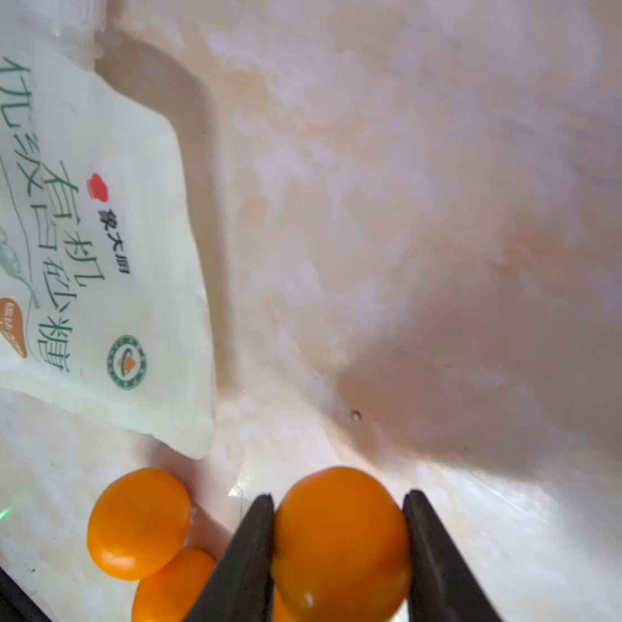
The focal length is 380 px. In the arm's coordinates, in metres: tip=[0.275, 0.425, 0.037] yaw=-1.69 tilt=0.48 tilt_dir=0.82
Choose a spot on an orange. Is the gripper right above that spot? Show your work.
Orange: at (341, 550)
Going straight down, the gripper lands at: (336, 513)
Offset right in the image ≈ 0.007 m
Offset up in the image ≈ 0.006 m (measured in the arm's xy plane; from this camera angle, the point appears below the landing spot)
Image right, in the arm's axes = (cos(yaw), sin(yaw)) = (cos(-1.69), sin(-1.69)) = (-0.119, -0.993)
Image up, in the arm's axes = (-sin(yaw), cos(yaw)) = (0.993, -0.119)
Move = offset right * image right + offset up * image up = 0.007 * (-0.119, -0.993) + 0.006 * (0.993, -0.119) = (0.005, -0.008) m
Target = tip + move = (0.275, 0.425) + (0.005, -0.008) = (0.280, 0.417) m
Distance to move = sqrt(0.005^2 + (-0.008)^2) = 0.009 m
Lined up (within 0.02 m)? 0.009 < 0.02, so yes
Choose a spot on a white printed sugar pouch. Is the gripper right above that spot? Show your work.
White printed sugar pouch: at (6, 248)
Going straight down, the gripper lands at: (336, 513)
Offset right in the image ≈ -0.148 m
Offset up in the image ≈ 0.058 m
Image right, in the arm's axes = (cos(yaw), sin(yaw)) = (cos(-1.69), sin(-1.69)) = (-0.119, -0.993)
Image up, in the arm's axes = (-sin(yaw), cos(yaw)) = (0.993, -0.119)
Move = offset right * image right + offset up * image up = -0.148 * (-0.119, -0.993) + 0.058 * (0.993, -0.119) = (0.075, 0.140) m
Target = tip + move = (0.275, 0.425) + (0.075, 0.140) = (0.350, 0.565) m
Distance to move = sqrt(0.075^2 + 0.140^2) = 0.159 m
Lined up (within 0.02 m)? 0.159 >= 0.02, so no
